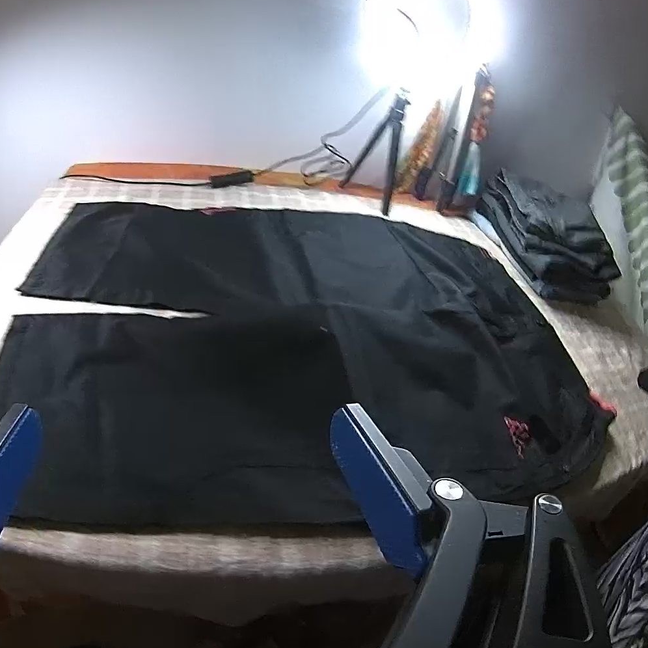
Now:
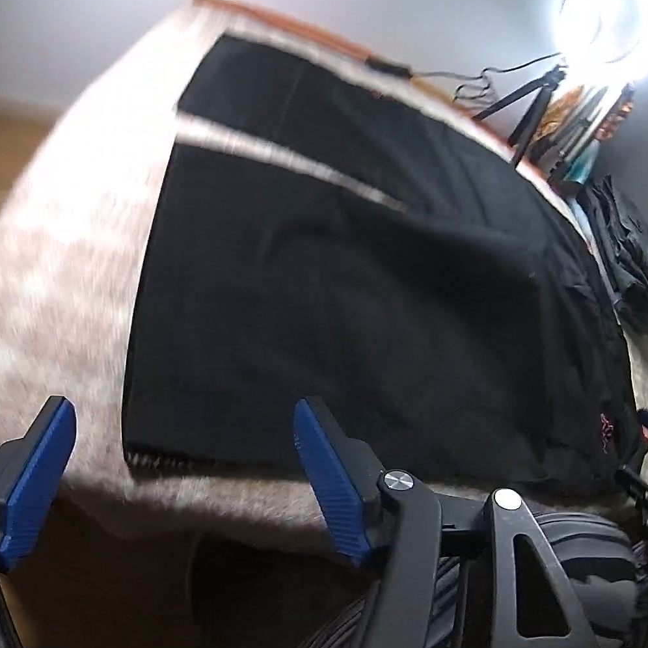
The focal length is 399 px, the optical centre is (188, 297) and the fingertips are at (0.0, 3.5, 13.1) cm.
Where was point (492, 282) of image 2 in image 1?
[272, 351]
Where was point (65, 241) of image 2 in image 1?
out of view
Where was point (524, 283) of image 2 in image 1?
[314, 339]
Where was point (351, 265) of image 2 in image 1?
[128, 378]
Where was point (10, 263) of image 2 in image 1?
out of view
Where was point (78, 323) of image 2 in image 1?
out of view
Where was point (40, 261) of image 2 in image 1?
out of view
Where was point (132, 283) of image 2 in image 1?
out of view
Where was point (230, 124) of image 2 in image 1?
[56, 291]
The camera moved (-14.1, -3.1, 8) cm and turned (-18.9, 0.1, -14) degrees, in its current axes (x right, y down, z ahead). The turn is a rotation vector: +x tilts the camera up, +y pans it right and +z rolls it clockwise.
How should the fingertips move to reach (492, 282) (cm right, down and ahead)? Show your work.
Same point in image 1: (272, 351)
Lens distortion: too large to triangulate
Estimated depth ≈ 21.5 cm
Right of the camera ≈ 20.8 cm
Down from the camera ≈ -1.0 cm
From the fingertips = (right, down, depth) - fingertips = (20.8, -1.0, 21.5) - (0.0, 3.5, 13.1) = (20.8, -4.5, 8.4) cm
Would the fingertips close on that exact spot? no
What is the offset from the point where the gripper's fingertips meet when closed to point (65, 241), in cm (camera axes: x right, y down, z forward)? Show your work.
Same point in image 1: out of view, so can't triangulate
Estimated depth ≈ 19.4 cm
Right of the camera ≈ -6.3 cm
Down from the camera ≈ -2.8 cm
From the fingertips = (right, down, depth) - fingertips = (-6.3, -2.8, 19.4) - (0.0, 3.5, 13.1) = (-6.3, -6.3, 6.3) cm
Would the fingertips close on that exact spot? no
